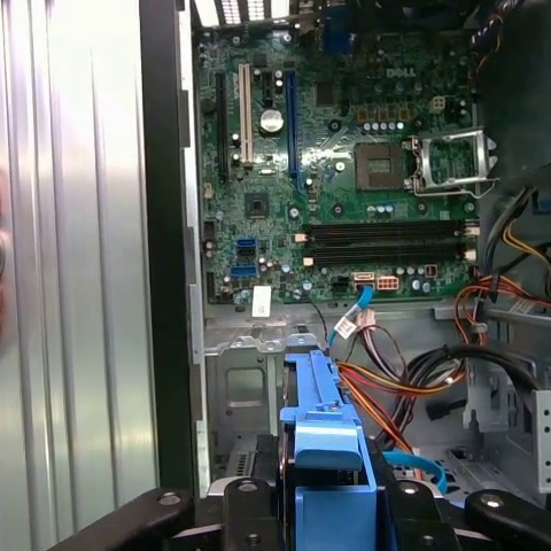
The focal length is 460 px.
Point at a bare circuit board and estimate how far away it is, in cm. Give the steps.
Location: (313, 215)
Edges: (336, 54), (340, 299)
Span in pixels = sqrt((340 - 336)**2 + (299 - 54)**2) = 245 px
True span ~ 21.9 cm
Depth = focal length * true span / span in pixels = 460 * 21.9 / 245 = 41.1 cm
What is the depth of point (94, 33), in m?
0.413
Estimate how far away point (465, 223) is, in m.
0.396
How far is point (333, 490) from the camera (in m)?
0.115
